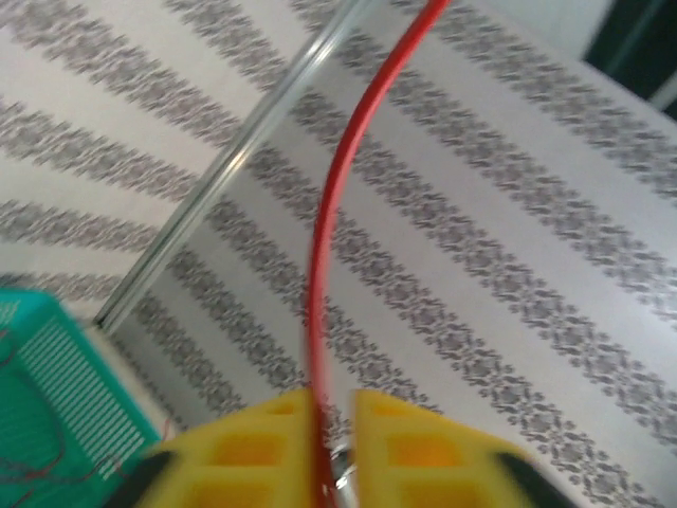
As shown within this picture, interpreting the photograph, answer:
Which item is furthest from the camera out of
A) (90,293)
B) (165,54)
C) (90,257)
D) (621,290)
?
(90,293)

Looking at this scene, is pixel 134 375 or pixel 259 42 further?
pixel 134 375

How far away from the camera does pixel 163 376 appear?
86.5 centimetres

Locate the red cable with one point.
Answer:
[329,212]

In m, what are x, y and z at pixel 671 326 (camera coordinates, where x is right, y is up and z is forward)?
(0.495, -0.100, 0.599)

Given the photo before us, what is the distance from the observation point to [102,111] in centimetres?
56.6

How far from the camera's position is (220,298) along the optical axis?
83.2 cm

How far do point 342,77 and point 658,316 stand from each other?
0.644m

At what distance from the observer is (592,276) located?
0.632 meters

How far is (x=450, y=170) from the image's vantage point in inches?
27.64

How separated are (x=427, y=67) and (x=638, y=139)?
0.346m

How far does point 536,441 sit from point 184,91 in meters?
0.778

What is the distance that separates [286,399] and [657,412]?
0.737 m

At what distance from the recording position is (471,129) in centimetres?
69.3

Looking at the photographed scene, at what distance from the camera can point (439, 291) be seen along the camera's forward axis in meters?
0.703

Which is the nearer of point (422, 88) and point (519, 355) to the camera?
point (519, 355)

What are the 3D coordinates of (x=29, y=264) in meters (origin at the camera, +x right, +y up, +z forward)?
(-0.483, -0.010, 0.658)

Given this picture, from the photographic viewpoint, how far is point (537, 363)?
65.3 cm
